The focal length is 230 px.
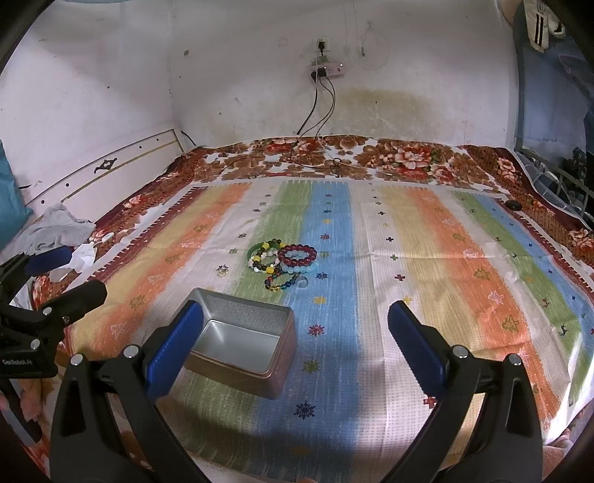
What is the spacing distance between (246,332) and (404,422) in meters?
0.237

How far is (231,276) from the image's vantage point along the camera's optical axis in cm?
40.9

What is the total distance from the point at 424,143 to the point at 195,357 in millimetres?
1211

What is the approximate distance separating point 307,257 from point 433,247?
0.909ft

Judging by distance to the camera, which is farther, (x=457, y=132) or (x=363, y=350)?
(x=457, y=132)

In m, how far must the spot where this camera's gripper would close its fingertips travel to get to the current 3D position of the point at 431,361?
0.081

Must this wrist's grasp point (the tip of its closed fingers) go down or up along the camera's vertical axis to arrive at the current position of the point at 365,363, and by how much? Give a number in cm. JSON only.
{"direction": "down", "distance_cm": 11.2}

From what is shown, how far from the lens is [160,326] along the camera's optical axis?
299mm

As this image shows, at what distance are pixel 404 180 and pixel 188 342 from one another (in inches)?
34.06

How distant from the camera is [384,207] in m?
0.591

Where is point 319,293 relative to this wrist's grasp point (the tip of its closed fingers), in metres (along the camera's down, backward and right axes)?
(0.049, -0.232, 0.036)

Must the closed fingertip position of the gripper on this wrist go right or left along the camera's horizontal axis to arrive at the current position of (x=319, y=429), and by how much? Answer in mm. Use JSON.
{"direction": "right", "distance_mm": 23}

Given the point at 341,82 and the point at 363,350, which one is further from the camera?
the point at 341,82

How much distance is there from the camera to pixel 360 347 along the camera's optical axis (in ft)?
0.856

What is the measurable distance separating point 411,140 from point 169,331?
128.9cm

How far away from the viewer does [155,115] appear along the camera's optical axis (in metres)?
1.033

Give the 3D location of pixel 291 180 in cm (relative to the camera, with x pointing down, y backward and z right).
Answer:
(-21.8, -80.3, -2.0)

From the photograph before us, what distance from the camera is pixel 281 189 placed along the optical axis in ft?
2.412

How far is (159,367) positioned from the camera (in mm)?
62

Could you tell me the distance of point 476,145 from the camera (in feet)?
2.975

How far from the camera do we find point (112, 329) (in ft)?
0.913

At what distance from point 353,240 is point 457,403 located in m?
0.441

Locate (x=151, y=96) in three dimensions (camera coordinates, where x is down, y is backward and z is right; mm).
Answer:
(-875, -964, -882)

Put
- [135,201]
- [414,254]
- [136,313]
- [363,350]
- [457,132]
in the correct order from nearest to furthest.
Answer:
[363,350], [136,313], [414,254], [135,201], [457,132]

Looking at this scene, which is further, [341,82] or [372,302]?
[341,82]

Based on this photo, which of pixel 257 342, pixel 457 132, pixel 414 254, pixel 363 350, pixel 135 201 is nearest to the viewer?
pixel 363 350

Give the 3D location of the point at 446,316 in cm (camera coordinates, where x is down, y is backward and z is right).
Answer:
(11.8, -28.4, 23.2)
